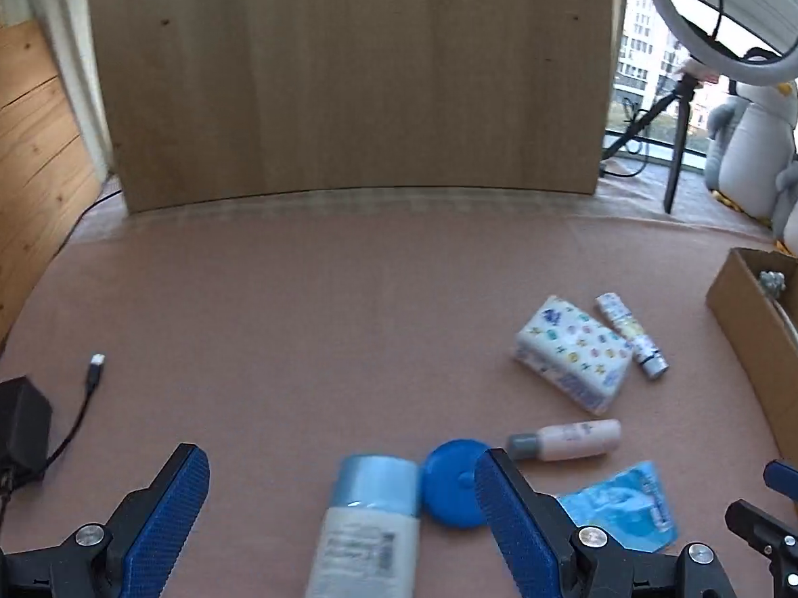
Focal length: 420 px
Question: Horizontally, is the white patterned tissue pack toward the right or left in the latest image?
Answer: right

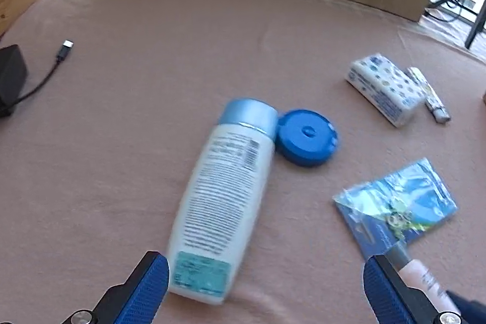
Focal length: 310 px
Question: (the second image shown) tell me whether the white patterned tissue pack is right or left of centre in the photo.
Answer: right

